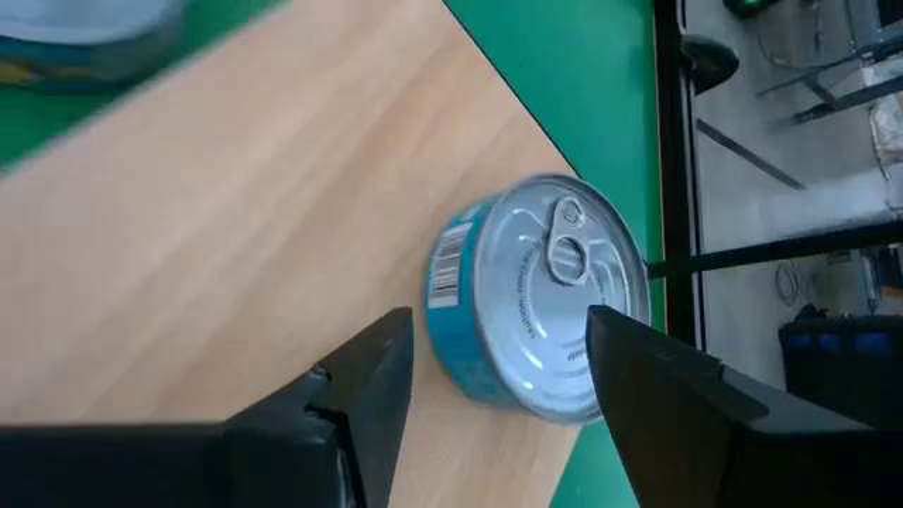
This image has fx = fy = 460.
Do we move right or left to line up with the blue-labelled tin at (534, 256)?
right

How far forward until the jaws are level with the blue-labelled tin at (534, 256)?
0.053m

